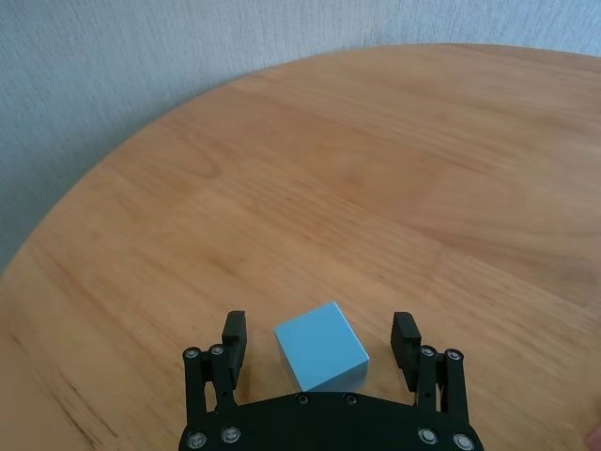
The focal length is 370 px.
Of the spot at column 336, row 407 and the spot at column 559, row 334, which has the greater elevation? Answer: spot at column 336, row 407
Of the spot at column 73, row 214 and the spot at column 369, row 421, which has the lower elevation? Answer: spot at column 73, row 214
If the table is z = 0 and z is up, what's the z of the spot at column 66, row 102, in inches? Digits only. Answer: 0.7
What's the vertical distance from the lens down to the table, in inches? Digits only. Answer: 6.9
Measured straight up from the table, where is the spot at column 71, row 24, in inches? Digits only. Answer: 3.1
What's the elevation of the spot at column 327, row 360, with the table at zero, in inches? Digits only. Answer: 1.2
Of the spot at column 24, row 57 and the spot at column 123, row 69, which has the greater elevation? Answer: spot at column 24, row 57
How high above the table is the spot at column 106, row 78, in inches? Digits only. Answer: 1.1
